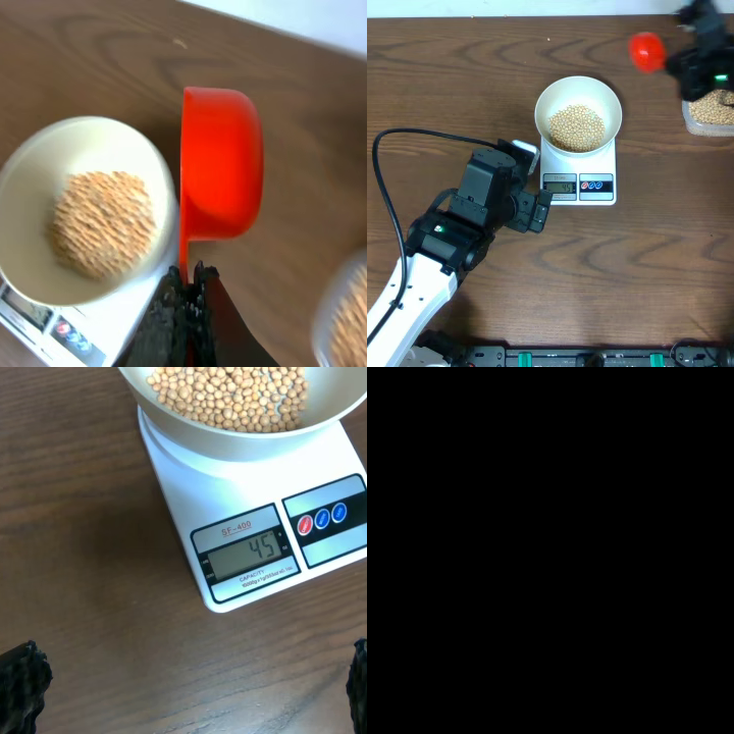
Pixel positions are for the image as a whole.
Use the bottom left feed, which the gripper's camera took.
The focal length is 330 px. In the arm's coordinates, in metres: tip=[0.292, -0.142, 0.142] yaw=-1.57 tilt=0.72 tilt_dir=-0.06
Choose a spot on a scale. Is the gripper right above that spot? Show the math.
Scale: pixel (265, 520)
Spot straight below the gripper: (188, 651)
Offset right in the image ≈ 0.054 m
Offset up in the image ≈ 0.093 m
Image right, in the arm's axes = (cos(yaw), sin(yaw)) = (cos(-1.57), sin(-1.57)) = (0.001, -1.000)
Image up, in the arm's axes = (-sin(yaw), cos(yaw)) = (1.000, 0.001)
Move = offset right × image right + offset up × image up = 0.054 × (0.001, -1.000) + 0.093 × (1.000, 0.001) = (0.093, -0.054) m
Goal = tip + move = (0.292, -0.142) + (0.093, -0.054) = (0.385, -0.196) m
Distance to move = √(0.093² + (-0.054)²) = 0.108 m
Lined up (within 0.02 m)? 0.108 ≥ 0.02, so no
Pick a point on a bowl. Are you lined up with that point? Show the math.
Bowl: pixel (252, 408)
Spot straight below the gripper: (188, 651)
Offset right in the image ≈ 0.041 m
Offset up in the image ≈ 0.168 m
Image right, in the arm's axes = (cos(yaw), sin(yaw)) = (cos(-1.57), sin(-1.57)) = (0.001, -1.000)
Image up, in the arm's axes = (-sin(yaw), cos(yaw)) = (1.000, 0.001)
Move = offset right × image right + offset up × image up = 0.041 × (0.001, -1.000) + 0.168 × (1.000, 0.001) = (0.168, -0.041) m
Goal = tip + move = (0.292, -0.142) + (0.168, -0.041) = (0.460, -0.183) m
Distance to move = √(0.168² + (-0.041)²) = 0.173 m
Lined up (within 0.02 m)? 0.173 ≥ 0.02, so no
